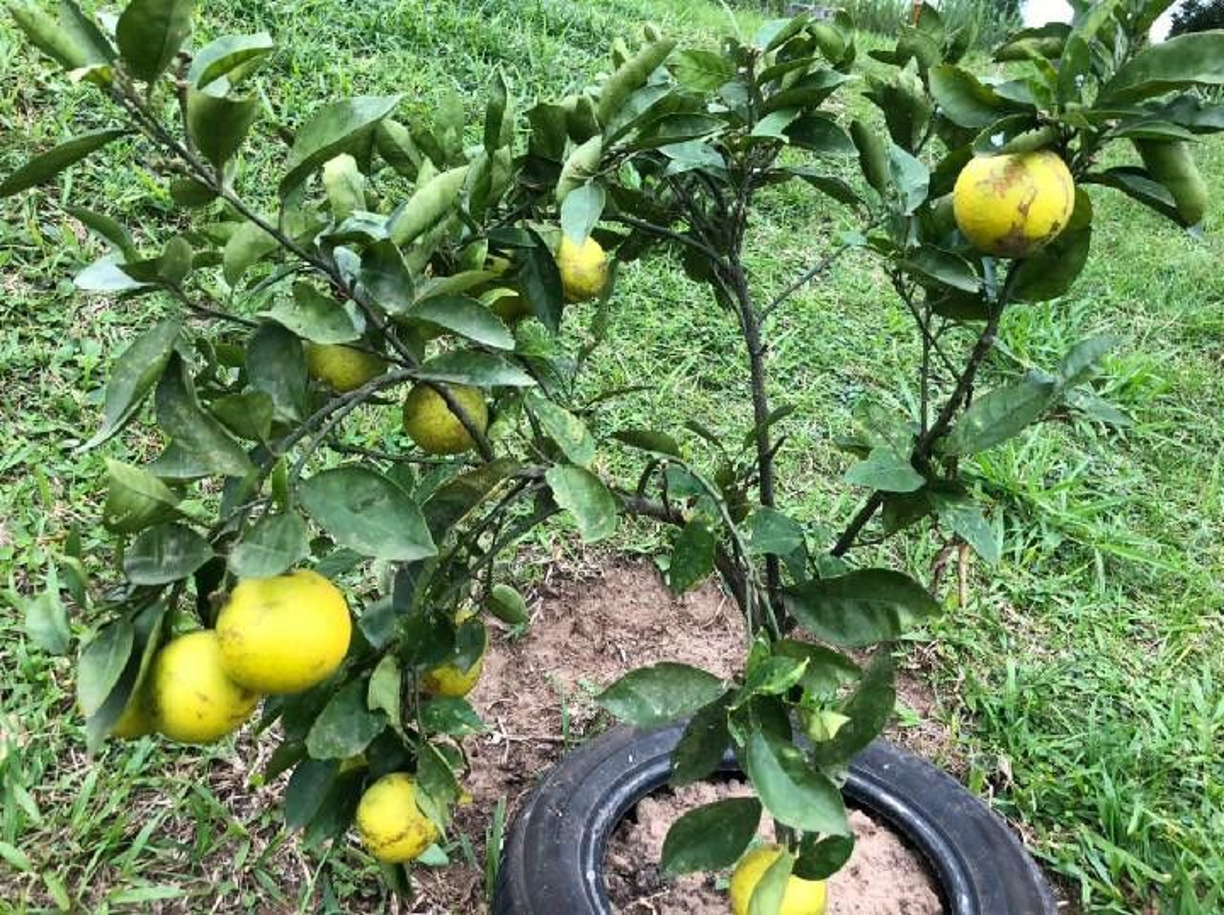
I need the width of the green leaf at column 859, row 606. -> Close to 5.3 centimeters.
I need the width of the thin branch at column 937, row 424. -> 0.9 centimeters
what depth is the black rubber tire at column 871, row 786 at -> Roughly 159.4 centimeters.
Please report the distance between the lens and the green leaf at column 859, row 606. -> It's roughly 124.4 centimeters from the lens.
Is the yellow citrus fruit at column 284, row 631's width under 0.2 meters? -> Yep
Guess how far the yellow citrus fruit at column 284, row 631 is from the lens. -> 104.0 centimeters.
